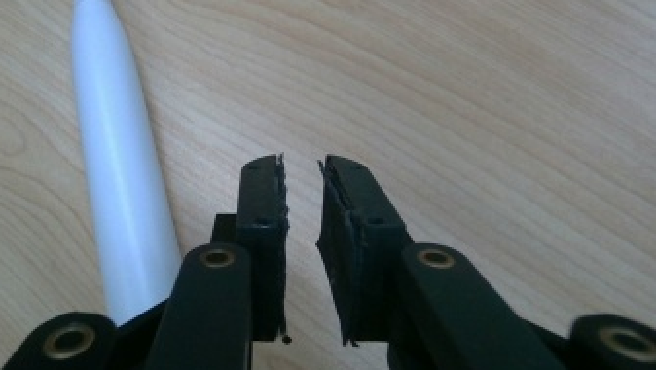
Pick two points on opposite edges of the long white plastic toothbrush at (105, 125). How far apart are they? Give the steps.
Physical size ≈ 2.3 cm
Edges: (80, 130), (146, 119)
Size in the image = √((146 − 80)² + (130 − 119)²) = 67 px
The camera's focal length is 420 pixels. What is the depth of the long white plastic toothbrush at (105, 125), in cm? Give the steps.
Distance = focal length × physical size / size in the image = 420 × 2.3 / 67 = 14.4 cm
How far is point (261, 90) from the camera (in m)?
0.173
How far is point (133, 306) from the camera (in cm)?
12.9
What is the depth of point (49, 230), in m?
0.153
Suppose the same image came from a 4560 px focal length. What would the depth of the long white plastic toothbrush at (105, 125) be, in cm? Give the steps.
Distance = focal length × physical size / size in the image = 4560 × 2.3 / 67 = 156.5 cm
